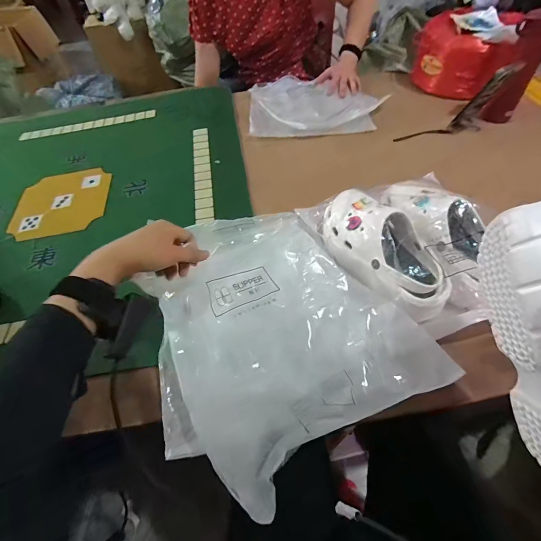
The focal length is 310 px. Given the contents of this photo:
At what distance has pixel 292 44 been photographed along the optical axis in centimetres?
101.7

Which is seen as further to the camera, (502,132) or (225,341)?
(502,132)

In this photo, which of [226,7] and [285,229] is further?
[226,7]

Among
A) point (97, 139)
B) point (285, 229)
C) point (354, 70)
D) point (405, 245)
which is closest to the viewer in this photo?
point (405, 245)

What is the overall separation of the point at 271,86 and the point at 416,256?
27.46 inches

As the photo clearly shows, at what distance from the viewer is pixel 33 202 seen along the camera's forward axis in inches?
27.97

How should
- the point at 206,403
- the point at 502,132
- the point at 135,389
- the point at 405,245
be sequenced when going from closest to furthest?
the point at 206,403
the point at 135,389
the point at 405,245
the point at 502,132

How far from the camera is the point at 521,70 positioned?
667 millimetres

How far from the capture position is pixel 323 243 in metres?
0.571

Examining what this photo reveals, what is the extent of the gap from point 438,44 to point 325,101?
0.296 meters

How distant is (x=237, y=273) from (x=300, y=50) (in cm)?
93.3

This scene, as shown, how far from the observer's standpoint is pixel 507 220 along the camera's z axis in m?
0.275

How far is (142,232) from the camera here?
37.6cm

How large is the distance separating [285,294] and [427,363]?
0.213 metres

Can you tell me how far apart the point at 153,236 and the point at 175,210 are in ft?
1.037

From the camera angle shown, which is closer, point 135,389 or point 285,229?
point 135,389

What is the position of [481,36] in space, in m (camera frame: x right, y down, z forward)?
(0.509, -0.564, 0.757)

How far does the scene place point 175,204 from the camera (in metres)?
0.693

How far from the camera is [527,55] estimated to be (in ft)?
2.140

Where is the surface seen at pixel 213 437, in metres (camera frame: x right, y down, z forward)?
(-0.067, 0.197, 0.369)

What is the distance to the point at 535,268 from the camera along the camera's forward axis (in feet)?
0.840

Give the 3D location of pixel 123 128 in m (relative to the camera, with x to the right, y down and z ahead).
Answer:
(-0.401, -0.385, 0.854)

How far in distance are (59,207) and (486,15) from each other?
3.715 feet
